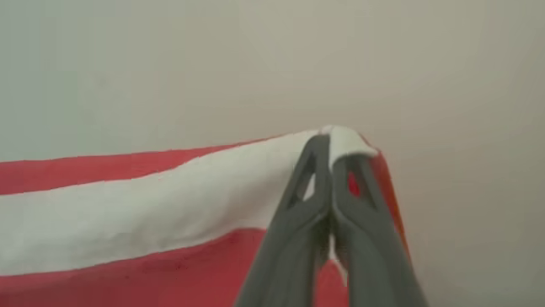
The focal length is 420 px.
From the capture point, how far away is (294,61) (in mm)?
336

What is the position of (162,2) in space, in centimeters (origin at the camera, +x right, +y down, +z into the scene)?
(-9.5, -13.3, 38.2)

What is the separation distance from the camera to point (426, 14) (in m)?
0.264

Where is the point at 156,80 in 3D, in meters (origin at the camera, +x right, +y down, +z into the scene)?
(-0.113, -0.073, 0.437)

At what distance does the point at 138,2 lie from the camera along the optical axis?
1.316 ft

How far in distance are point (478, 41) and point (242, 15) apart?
0.186m

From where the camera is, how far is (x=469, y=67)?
10.46 inches

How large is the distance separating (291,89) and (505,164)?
0.181m

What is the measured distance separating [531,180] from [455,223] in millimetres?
75

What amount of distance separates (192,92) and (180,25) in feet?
0.206

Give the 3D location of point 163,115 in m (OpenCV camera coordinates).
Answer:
(-0.108, -0.040, 0.451)

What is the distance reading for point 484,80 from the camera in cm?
26.4

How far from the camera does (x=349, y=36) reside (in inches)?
11.85

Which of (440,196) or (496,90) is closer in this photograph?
(496,90)

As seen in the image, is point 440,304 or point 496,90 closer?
point 496,90

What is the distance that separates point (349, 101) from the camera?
0.329m

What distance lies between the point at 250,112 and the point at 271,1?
106 mm

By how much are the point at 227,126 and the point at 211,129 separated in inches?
0.86

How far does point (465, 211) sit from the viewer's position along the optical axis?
0.321 m

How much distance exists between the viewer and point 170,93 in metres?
0.430
